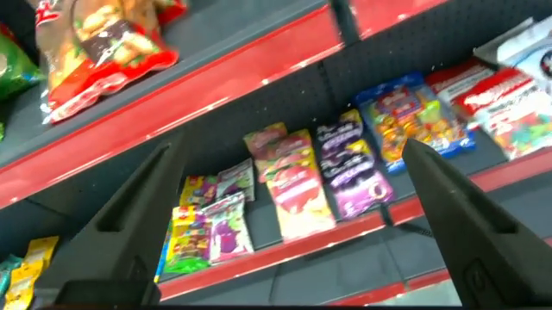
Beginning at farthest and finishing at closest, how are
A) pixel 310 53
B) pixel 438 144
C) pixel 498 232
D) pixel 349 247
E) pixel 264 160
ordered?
pixel 349 247 > pixel 264 160 > pixel 438 144 > pixel 310 53 > pixel 498 232

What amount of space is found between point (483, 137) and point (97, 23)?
25.32 inches

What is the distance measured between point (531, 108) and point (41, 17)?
0.771 metres

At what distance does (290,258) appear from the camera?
61.3cm

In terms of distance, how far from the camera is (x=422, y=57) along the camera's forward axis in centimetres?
66.3

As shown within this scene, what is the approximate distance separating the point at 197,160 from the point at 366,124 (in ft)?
1.482

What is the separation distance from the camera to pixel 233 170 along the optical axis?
765 mm

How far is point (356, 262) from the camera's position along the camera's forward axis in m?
0.883

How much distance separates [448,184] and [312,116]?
25.69 inches

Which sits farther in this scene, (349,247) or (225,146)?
(349,247)

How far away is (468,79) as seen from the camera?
616 mm

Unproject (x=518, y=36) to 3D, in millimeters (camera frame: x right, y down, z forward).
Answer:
(491, -255, 580)

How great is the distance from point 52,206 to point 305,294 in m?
0.799

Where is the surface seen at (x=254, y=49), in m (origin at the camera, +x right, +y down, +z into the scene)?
(-0.020, -0.103, 0.261)

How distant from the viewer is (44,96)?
0.338 m

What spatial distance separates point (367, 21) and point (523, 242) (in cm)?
22.6

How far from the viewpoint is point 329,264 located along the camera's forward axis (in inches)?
35.69

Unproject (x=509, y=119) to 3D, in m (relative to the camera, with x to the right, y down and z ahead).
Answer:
(0.433, -0.080, 0.531)

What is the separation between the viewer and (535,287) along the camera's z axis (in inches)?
2.57

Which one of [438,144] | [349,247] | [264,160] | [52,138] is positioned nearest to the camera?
[52,138]

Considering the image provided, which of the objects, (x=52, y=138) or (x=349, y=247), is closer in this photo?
(x=52, y=138)

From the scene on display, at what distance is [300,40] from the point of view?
258 millimetres
